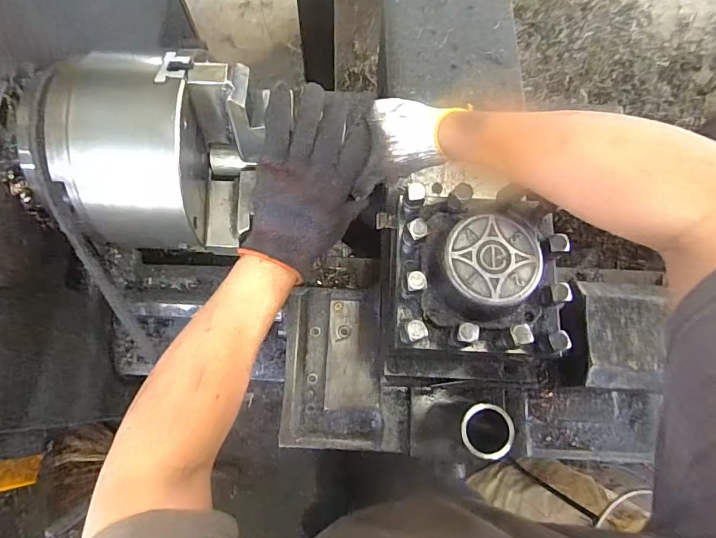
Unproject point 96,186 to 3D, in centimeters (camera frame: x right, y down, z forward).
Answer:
(-24.0, -7.6, 40.5)

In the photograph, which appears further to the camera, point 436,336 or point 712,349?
point 436,336

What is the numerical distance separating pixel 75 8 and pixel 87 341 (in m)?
0.41

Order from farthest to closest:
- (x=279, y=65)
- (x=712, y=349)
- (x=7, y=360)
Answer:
(x=279, y=65), (x=7, y=360), (x=712, y=349)

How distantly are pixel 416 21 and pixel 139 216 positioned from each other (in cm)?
45.8

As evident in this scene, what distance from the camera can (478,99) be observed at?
0.60 meters

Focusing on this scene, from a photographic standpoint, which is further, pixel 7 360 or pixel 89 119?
pixel 7 360

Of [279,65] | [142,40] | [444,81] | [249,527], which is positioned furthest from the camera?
[279,65]

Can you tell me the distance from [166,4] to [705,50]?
1877 mm

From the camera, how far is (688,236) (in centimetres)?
26.7

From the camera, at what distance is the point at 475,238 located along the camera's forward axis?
14.95 inches

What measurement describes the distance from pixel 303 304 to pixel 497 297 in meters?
0.29

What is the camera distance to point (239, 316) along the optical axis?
38.5 cm

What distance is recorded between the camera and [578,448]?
1.782 feet

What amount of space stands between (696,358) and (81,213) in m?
0.50

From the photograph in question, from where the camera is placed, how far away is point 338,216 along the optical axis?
441mm

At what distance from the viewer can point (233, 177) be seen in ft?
1.59

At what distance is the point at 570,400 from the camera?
0.56 meters

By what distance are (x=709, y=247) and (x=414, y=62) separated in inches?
18.22

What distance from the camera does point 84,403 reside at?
56.8cm

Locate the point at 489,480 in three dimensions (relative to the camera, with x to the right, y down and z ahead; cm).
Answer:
(37.9, 60.8, 126.6)

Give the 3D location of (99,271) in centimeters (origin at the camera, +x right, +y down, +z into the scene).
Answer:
(-28.4, 0.3, 48.3)

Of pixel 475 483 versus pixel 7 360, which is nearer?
pixel 7 360
